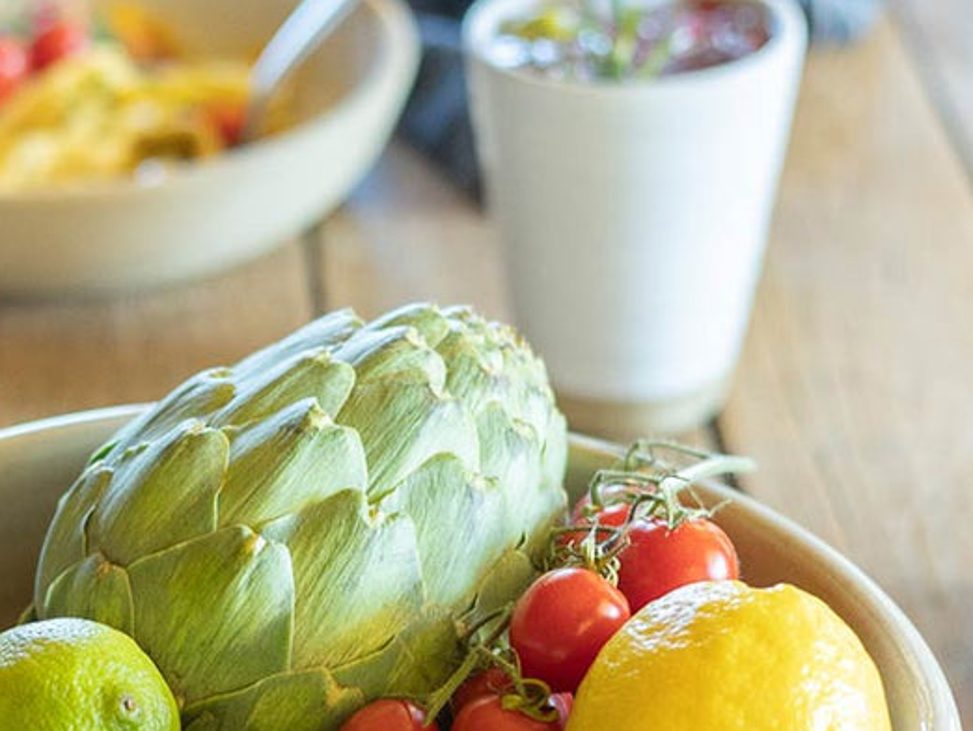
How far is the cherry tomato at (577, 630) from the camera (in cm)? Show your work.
Edge pixels: (599, 573), (523, 677)
True size ≈ 3.2 cm
Size in the image = √((599 - 523)² + (677 - 573)²) = 129 px
Focal length ≈ 2450 px
Distance = focal length × true size / size in the image = 2450 × 3.2 / 129 = 60.8 cm
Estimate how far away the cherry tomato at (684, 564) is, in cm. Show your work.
Edge pixels: (617, 582), (732, 543)
True size ≈ 3.2 cm
Size in the image = √((732 - 617)² + (582 - 543)²) = 121 px
Distance = focal length × true size / size in the image = 2450 × 3.2 / 121 = 64.8 cm
